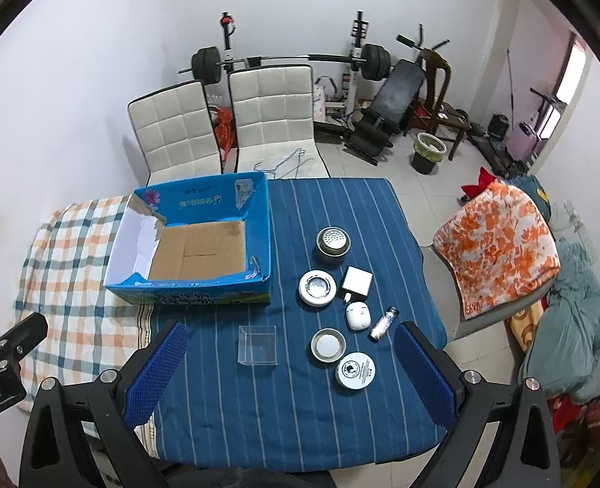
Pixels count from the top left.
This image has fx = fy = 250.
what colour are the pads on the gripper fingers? The pads on the gripper fingers are blue.
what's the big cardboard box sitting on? It's sitting on the table, which has a striped cloth over it.
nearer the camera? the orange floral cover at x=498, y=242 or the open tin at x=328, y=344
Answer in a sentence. Comparing how far the orange floral cover at x=498, y=242 and the open tin at x=328, y=344 are from the camera, the nearer is the open tin.
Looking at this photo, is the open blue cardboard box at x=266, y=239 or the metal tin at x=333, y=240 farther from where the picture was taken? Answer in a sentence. Comparing the open blue cardboard box at x=266, y=239 with the metal tin at x=333, y=240, the object at greater depth is the metal tin.
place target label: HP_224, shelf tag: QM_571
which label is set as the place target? The place target label is HP_224.
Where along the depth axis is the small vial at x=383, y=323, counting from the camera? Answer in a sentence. The small vial at x=383, y=323 is at a depth of 0.45 m.
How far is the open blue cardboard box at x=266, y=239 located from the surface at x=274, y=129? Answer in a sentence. A straight line from the open blue cardboard box at x=266, y=239 to the surface at x=274, y=129 would be 0.92 m long.
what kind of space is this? It's an indoor room with a tiled floor, white walls and some weightlifting equipment.
